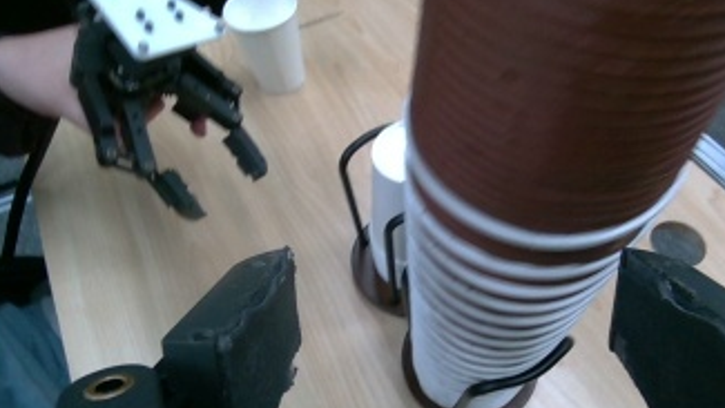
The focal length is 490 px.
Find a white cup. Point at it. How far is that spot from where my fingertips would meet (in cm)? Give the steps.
Where the fingertips would meet: at (454, 282), depth ~ 11.2 cm
White cup: at (279, 70), depth ~ 52.5 cm
Forward = object depth - fingertip depth = 52.5 - 11.2 = 41.3 cm
Right of the fingertips ~ -15.6 cm
Down from the fingertips ~ -20.6 cm
Straight-line distance = sqrt(forward**2 + right**2 + down**2) = sqrt(41.3**2 + (-15.6)**2 + (-20.6)**2) = 48.7 cm
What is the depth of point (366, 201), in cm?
47.3
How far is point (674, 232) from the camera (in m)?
0.451
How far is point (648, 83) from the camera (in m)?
0.099
